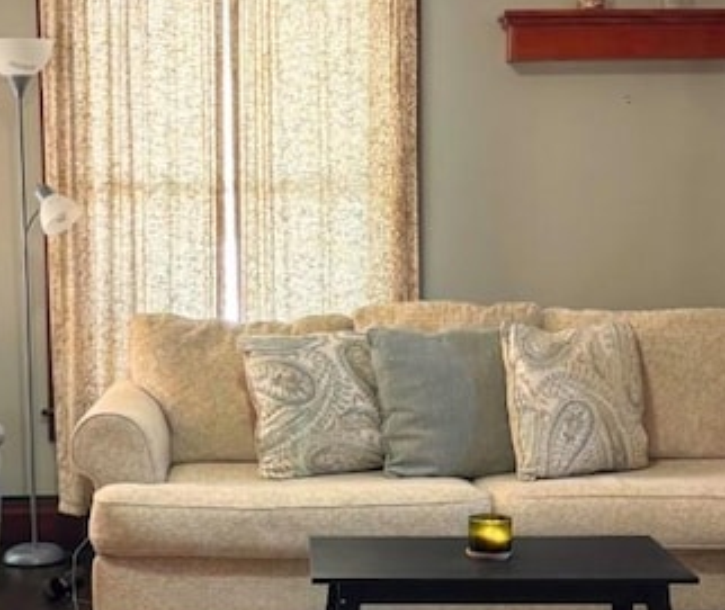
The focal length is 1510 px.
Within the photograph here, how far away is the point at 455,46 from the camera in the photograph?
534cm

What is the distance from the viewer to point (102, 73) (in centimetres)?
520

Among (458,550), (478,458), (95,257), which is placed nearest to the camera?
(458,550)

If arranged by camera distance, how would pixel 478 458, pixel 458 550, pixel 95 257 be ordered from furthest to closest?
pixel 95 257
pixel 478 458
pixel 458 550

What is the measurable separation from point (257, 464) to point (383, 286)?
37.9 inches

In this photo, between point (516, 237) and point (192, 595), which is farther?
point (516, 237)

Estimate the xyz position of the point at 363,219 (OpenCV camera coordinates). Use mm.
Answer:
(2, -296, 5284)

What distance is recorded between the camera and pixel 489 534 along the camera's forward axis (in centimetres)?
345

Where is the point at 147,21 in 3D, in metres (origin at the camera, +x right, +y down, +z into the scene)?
(-0.74, -0.97, 5.20)

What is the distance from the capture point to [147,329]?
15.7ft

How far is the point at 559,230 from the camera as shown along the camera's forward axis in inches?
212

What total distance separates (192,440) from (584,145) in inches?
70.1

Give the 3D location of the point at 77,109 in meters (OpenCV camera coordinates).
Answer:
(-0.98, -0.68, 5.20)

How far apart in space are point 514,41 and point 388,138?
54 centimetres

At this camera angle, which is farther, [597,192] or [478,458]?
[597,192]

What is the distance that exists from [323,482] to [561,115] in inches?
70.7

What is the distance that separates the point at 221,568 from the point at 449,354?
98 cm

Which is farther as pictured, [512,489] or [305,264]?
[305,264]

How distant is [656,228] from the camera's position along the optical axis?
540 centimetres

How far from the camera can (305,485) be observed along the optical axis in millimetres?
4212

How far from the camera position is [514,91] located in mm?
5366

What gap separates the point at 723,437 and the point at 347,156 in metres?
1.59

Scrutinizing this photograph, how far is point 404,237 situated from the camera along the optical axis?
5.27 metres
